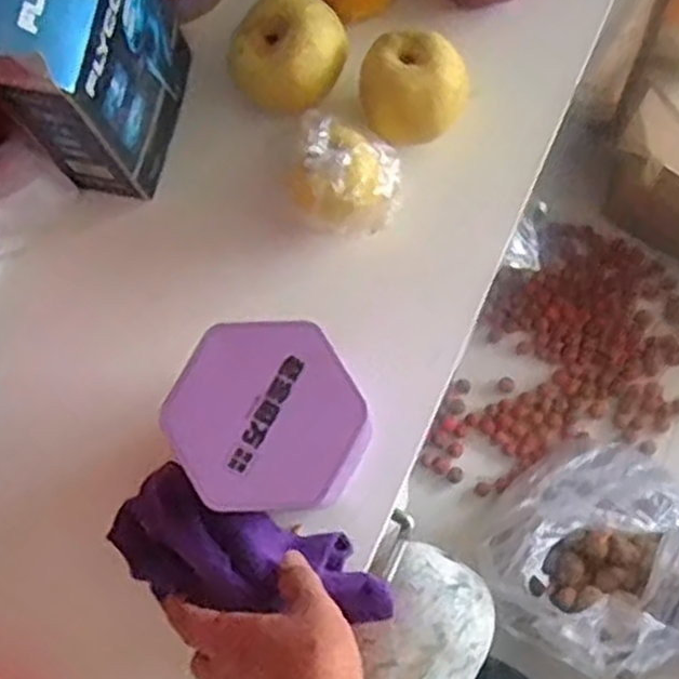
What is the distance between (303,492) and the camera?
442 millimetres

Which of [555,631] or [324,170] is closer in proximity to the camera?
[324,170]

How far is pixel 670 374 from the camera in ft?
4.467

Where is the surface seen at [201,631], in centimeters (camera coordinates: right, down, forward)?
(-8.3, 17.7, 51.8)

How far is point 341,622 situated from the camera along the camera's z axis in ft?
1.583

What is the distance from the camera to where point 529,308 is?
1.363 meters

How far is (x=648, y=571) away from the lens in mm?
1228

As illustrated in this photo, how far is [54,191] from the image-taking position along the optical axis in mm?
651

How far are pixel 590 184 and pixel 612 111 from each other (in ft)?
0.623

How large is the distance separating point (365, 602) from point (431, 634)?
22.71 inches

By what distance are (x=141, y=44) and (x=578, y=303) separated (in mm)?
958

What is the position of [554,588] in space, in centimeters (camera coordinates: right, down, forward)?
(31.0, 36.0, 122.3)

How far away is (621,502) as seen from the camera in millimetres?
1148

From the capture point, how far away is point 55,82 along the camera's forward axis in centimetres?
49.0

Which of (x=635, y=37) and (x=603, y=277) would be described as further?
(x=603, y=277)

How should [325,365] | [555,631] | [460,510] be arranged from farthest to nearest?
[460,510] > [555,631] > [325,365]

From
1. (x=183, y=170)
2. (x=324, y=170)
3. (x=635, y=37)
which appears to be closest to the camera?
(x=324, y=170)

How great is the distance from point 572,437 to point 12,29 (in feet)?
3.443

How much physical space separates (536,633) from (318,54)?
2.894ft

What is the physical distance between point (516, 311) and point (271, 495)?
98.5 centimetres

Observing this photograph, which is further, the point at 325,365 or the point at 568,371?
the point at 568,371

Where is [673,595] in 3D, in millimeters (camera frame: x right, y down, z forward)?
(479, 367, 1210)

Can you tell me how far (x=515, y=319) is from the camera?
136.3 cm
